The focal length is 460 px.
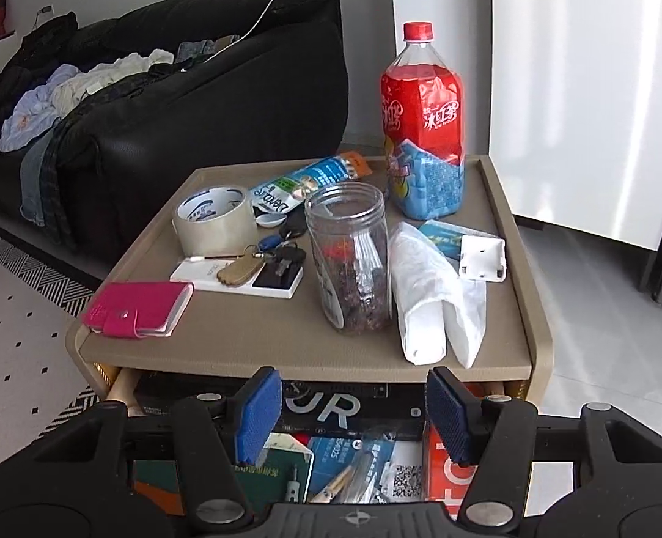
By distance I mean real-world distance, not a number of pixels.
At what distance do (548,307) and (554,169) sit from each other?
323mm

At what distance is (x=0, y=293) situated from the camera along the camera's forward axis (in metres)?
1.311

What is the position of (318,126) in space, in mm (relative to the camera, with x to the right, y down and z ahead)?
(-46, -481, 1488)

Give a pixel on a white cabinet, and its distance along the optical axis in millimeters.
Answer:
(597, 53), 730 millimeters

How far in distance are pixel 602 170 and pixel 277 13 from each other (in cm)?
108.9

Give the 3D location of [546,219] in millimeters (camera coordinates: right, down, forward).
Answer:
(521, -121, 1017)

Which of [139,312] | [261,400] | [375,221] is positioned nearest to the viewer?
[261,400]

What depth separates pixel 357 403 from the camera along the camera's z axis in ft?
1.283

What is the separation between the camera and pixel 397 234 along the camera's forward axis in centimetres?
40.9

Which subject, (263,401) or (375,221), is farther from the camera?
(375,221)

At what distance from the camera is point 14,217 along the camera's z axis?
1.642 meters

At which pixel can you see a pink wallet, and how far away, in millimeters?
(139, 308), 412 millimeters

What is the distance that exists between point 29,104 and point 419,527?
2.047 meters

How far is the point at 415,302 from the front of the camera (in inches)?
12.25

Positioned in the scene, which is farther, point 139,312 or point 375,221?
point 139,312

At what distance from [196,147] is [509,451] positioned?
3.559 feet

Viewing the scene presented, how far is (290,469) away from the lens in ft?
1.197

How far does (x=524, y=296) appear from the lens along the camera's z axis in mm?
365

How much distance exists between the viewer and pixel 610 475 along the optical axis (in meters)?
0.058

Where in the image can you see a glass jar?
(351, 258)

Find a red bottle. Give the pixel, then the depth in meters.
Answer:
(424, 126), 0.434 meters

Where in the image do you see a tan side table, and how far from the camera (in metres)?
(255, 340), 0.383 metres

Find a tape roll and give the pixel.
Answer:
(216,218)
